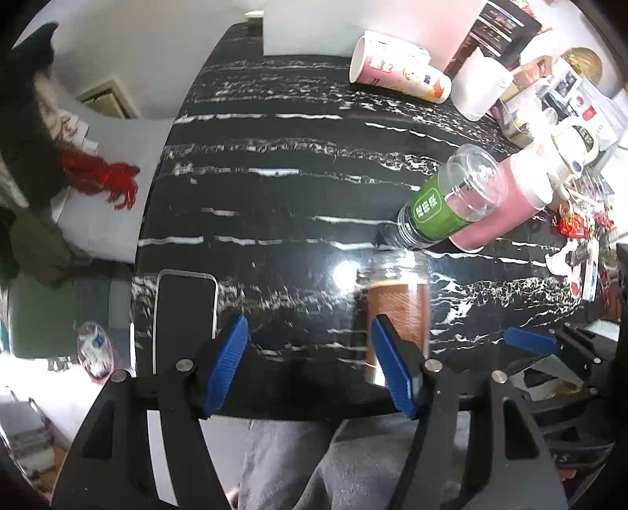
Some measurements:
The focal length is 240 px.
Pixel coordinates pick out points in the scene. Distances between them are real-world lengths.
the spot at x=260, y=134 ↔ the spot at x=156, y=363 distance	31.1 cm
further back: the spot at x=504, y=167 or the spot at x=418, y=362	the spot at x=504, y=167
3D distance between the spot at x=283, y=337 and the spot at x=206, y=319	8.3 cm
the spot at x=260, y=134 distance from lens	29.2 cm
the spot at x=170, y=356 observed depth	21.1 cm
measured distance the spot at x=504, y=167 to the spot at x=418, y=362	22.0 cm
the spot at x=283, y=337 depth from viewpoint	23.4 cm
